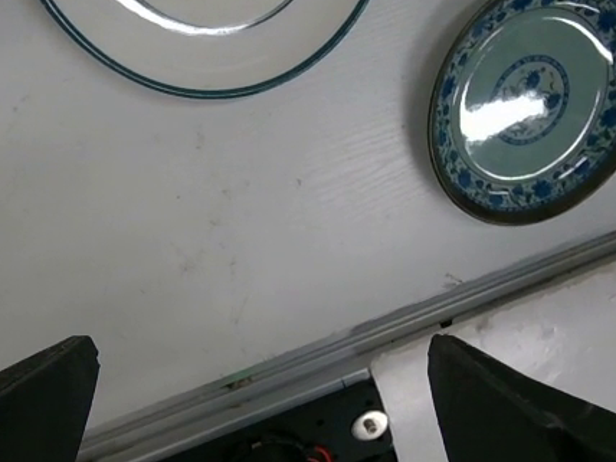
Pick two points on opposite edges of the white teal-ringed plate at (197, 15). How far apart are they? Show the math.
Real size: about 14.9 cm
Edges: (52, 15), (359, 15)
Size in pixels = 359 - 52 = 307 px
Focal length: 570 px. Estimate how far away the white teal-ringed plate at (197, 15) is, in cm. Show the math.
Depth = focal length * real size / size in pixels = 570 * 14.9 / 307 = 27.7 cm
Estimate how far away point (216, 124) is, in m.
0.314
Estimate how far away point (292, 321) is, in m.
0.387
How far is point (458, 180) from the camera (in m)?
0.353
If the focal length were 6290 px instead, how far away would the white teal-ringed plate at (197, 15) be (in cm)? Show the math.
Depth = focal length * real size / size in pixels = 6290 * 14.9 / 307 = 305.3 cm
